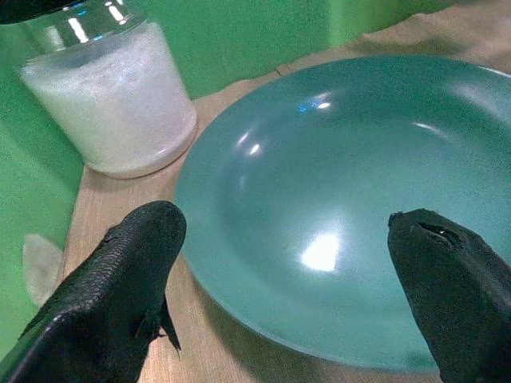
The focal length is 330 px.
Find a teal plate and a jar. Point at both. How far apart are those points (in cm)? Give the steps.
Teal plate: pixel (293, 181), depth ≈ 22.0 cm
Jar: pixel (93, 59), depth ≈ 22.1 cm
Difference across the image ≈ 15.9 cm
Depth difference = 22.1 - 22.0 = 0.1 cm
Straight-line distance = √(difference across the image² + depth difference²) = √(15.9² + 0.1²) = 15.9 cm
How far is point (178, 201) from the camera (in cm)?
19.4
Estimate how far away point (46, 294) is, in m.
0.215
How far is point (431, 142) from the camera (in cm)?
21.2
